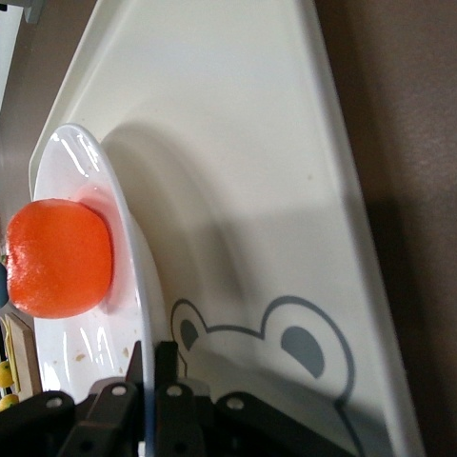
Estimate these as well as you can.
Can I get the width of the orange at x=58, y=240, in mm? I'd estimate 56 millimeters.
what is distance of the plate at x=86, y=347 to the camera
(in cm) It's 27 centimeters away.
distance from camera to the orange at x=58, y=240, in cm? Around 20 centimeters.
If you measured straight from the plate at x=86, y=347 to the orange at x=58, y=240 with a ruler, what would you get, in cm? Best guess: 10 centimeters.
